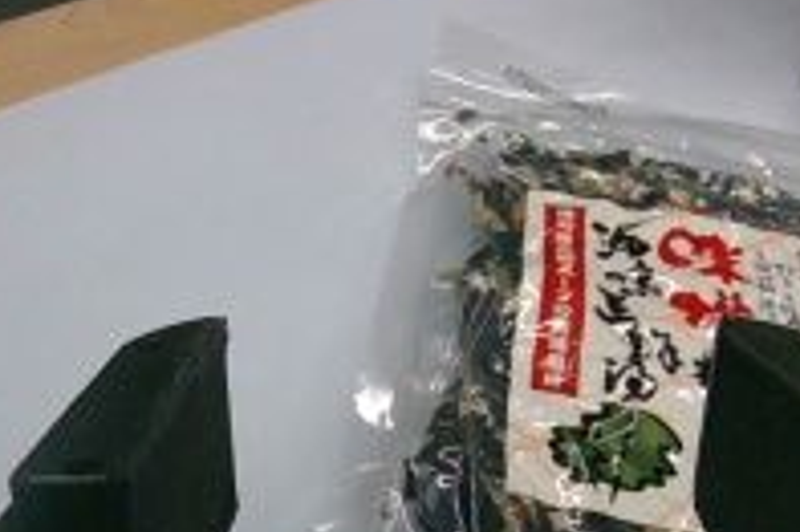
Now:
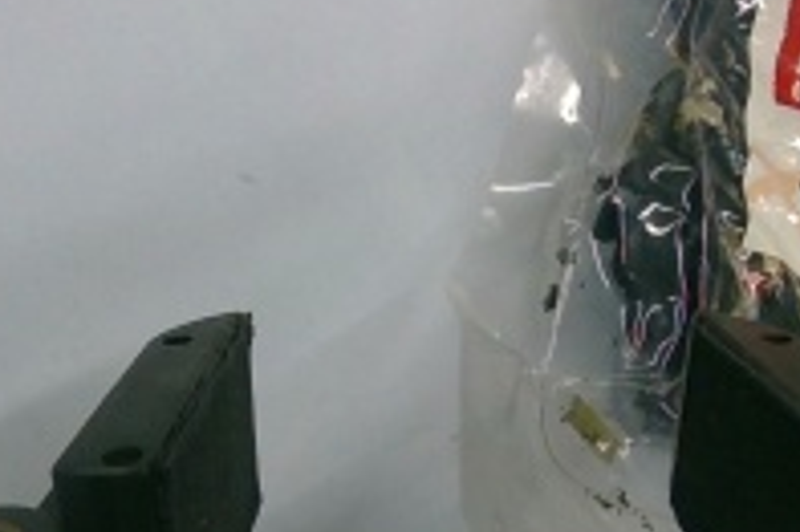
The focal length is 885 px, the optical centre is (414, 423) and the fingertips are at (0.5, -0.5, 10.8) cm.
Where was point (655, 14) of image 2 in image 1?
[447, 343]
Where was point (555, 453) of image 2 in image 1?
out of view
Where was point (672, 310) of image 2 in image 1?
out of view
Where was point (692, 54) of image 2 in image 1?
[468, 369]
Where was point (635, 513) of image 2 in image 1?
out of view
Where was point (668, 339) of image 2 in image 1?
out of view
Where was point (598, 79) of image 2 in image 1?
[407, 393]
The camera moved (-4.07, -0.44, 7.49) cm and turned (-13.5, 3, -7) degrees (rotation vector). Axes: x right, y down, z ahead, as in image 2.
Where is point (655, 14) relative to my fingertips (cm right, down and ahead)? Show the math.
In image 1: (447, 343)
Lens distortion: small
Without the rotation = (447, 343) rotated by (13.5, -3, 7) degrees = (424, 127)
Shift in x = 424 − 655 = -231 px
Pixels from centre = 424 − 414 = 10 px
Depth = (focal length × move right − pixels from centre × move ahead) / shift = (885 × (-4.07) − 10 × 7.49) / (-231) = (-3601.95 − 74.9) / (-231) = -3676.85 / (-231) = 15.9 cm
Right of the camera = (x − centre x) × depth / focal length = (655 − 414) × 15.9 / 885 = 4.3 cm
Down from the camera = (y − centre y) × depth / focal length = (14 − 423) × 15.9 / 885 = -7.3 cm
From the fingertips = (right, down, depth) − fingertips = (4.3, -7.3, 15.9) − (0.5, -0.5, 10.8) = (3.8, -6.8, 5.1) cm
Would closing now pinch that exact spot? no
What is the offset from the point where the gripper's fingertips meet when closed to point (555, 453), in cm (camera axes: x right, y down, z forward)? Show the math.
In image 1: out of view, so can't triangulate
Depth ≈ 12.3 cm
Right of the camera = (x − centre x) × depth / focal length = (555 − 414) × 12.3 / 885 = 2.0 cm
Down from the camera = (y − centre y) × depth / focal length = (453 − 423) × 12.3 / 885 = 0.4 cm
From the fingertips = (right, down, depth) − fingertips = (2.0, 0.4, 12.3) − (0.5, -0.5, 10.8) = (1.5, 0.9, 1.5) cm
Would closing now pinch that exact spot? maybe
